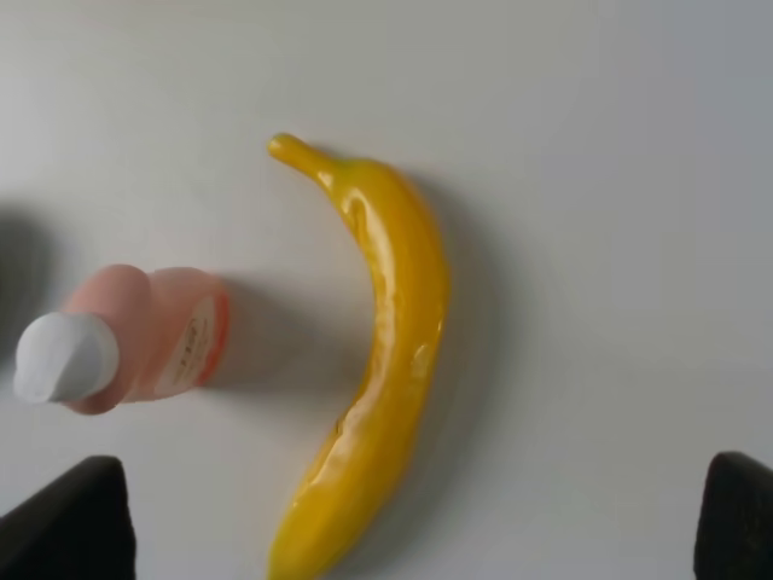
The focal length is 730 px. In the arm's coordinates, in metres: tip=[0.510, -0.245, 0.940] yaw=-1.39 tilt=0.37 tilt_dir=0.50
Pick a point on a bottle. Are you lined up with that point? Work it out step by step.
Bottle: pixel (134, 337)
Spot straight below the gripper: (435, 342)
Gap right in the picture ≈ -0.099 m
Gap up in the picture ≈ 0.008 m
Picture right, in the arm's axes = (cos(yaw), sin(yaw)) = (cos(-1.39), sin(-1.39)) = (0.180, -0.984)
Picture up, in the arm's axes = (-sin(yaw), cos(yaw)) = (0.984, 0.180)
Move = gap right · picture right + gap up · picture up = -0.099 · (0.180, -0.984) + 0.008 · (0.984, 0.180) = (-0.010, 0.099) m
New position = tip + move = (0.510, -0.245) + (-0.010, 0.099) = (0.500, -0.146) m
Length of the move = √((-0.010)² + 0.099²) = 0.100 m
Lined up (within 0.02 m)? 0.100 ≥ 0.02, so no
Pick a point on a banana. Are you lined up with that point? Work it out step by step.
Banana: pixel (394, 325)
Spot straight below the gripper: (435, 342)
Gap right in the picture ≈ -0.018 m
Gap up in the picture ≈ 0.007 m
Picture right, in the arm's axes = (cos(yaw), sin(yaw)) = (cos(-1.39), sin(-1.39)) = (0.180, -0.984)
Picture up, in the arm's axes = (-sin(yaw), cos(yaw)) = (0.984, 0.180)
Move = gap right · picture right + gap up · picture up = -0.018 · (0.180, -0.984) + 0.007 · (0.984, 0.180) = (0.004, 0.019) m
New position = tip + move = (0.510, -0.245) + (0.004, 0.019) = (0.514, -0.226) m
Length of the move = √(0.004² + 0.019²) = 0.019 m
Lined up (within 0.02 m)? 0.019 < 0.02, so yes
